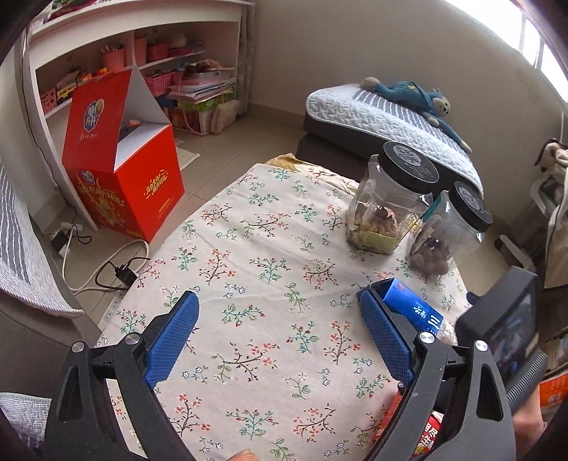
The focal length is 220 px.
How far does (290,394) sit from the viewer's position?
0.209 metres

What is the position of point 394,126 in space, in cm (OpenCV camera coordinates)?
(30.3, -28.4, 46.8)

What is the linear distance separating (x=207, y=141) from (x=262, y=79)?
49.4cm

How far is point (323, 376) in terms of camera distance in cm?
22.7

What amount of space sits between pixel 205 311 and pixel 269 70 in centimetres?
123.8

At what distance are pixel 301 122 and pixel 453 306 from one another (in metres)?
1.150

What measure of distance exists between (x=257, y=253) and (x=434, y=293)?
0.316 meters

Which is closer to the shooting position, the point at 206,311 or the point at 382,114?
the point at 206,311

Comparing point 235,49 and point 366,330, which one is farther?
point 235,49

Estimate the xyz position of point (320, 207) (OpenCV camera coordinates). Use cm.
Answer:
(7.4, -4.9, 39.1)

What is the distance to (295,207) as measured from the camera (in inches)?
15.22

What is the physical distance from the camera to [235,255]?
32.2cm

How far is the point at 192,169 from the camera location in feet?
2.788

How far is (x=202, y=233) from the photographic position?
338mm

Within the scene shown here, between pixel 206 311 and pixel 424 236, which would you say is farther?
pixel 424 236

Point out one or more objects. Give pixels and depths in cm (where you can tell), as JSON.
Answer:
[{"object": "red box", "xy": [121, 160], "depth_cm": 41.0}, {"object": "blue carton", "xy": [412, 307], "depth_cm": 23.6}, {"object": "power strip", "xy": [112, 306]}]

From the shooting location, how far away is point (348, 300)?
29.5 centimetres

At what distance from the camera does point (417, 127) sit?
1.568 feet
